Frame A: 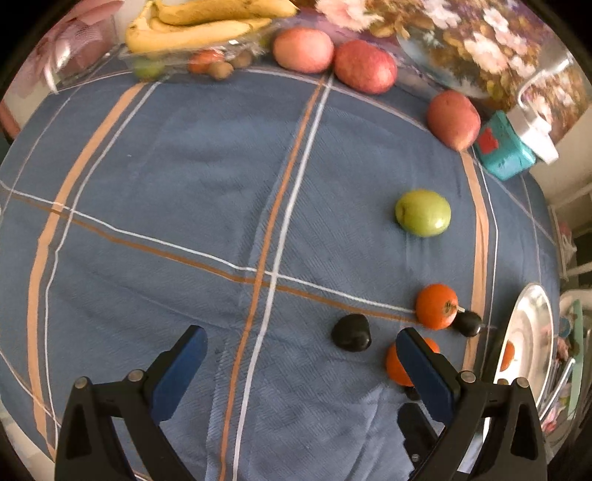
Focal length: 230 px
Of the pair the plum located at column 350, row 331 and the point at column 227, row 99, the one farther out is the point at column 227, row 99.
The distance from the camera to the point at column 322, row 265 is 15.6 cm.
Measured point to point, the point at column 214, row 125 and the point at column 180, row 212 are 8.8 cm apart.
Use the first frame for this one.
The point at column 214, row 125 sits 16.7 cm from the camera.
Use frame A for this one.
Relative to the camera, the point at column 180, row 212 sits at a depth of 14.6 cm.
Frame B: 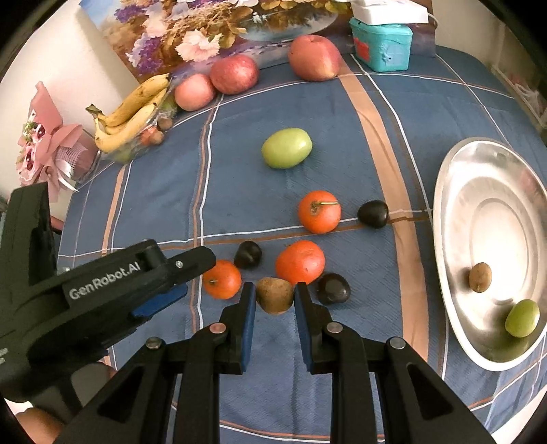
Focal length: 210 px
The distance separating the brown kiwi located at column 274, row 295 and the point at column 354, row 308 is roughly 7.9 cm.
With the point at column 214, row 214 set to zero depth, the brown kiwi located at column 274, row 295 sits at -10.5 cm.
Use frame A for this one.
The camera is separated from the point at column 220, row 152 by 16.2 cm.
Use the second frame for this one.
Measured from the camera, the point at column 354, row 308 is 15.6 cm away.
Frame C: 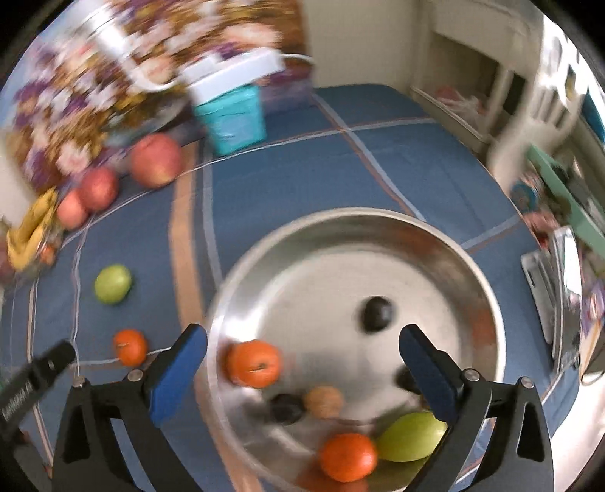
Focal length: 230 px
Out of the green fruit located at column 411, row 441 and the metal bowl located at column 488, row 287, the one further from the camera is the metal bowl.
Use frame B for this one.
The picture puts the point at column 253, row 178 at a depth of 22.1 cm.
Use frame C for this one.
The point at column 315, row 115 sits 31.2 cm from the camera.
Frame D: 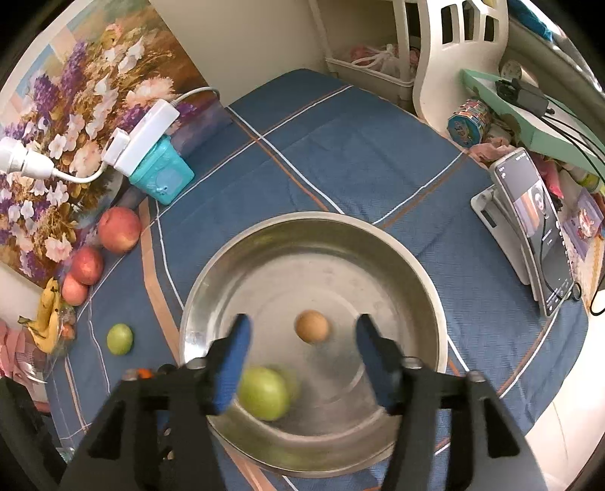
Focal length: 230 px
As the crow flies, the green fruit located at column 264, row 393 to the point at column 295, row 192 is 20.5 cm.
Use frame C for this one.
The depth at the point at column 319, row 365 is 16.7 cm.
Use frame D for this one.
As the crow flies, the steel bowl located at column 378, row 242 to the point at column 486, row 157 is 20.5 cm.
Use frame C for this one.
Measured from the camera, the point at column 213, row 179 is 25.9 cm away.
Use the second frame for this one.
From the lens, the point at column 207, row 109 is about 29.2 cm away.
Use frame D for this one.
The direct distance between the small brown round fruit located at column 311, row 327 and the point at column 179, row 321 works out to 16.1 cm.
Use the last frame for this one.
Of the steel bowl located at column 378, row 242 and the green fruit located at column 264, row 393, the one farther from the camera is the steel bowl.
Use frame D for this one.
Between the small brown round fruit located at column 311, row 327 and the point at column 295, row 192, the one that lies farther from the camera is the point at column 295, row 192.
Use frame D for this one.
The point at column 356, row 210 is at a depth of 22.7 cm.
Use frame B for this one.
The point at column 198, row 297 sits 20.2 cm from the camera.
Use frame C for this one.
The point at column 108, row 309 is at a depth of 19.7 cm.
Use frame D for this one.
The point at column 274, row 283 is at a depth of 22.3 cm.
